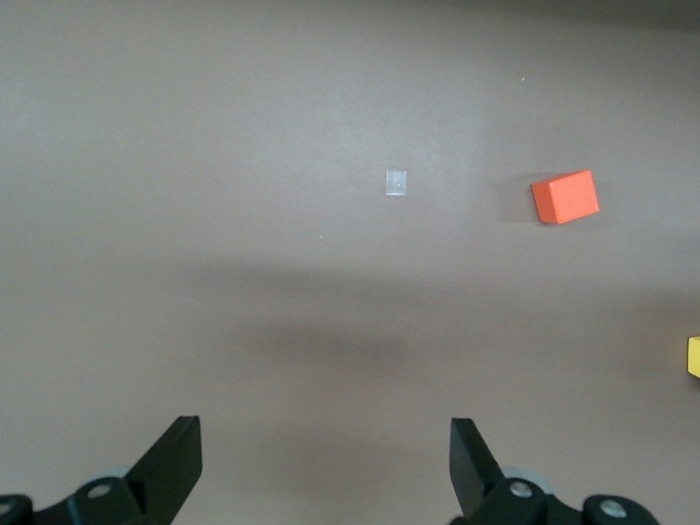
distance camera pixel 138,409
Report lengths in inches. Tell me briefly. 22.0 inches from the camera.
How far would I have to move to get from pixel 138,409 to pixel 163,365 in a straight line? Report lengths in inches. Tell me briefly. ~2.8 inches
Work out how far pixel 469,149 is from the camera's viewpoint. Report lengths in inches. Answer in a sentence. It's about 20.2 inches away.
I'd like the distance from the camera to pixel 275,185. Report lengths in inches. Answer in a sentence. Pixel 275,185 sits about 20.4 inches away.
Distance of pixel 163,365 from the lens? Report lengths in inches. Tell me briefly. Close to 21.7 inches.
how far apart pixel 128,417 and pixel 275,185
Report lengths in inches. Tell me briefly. About 14.4 inches.
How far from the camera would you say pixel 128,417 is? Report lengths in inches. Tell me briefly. Maybe 22.0 inches.
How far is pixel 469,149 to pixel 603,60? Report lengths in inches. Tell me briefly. Roughly 7.4 inches.
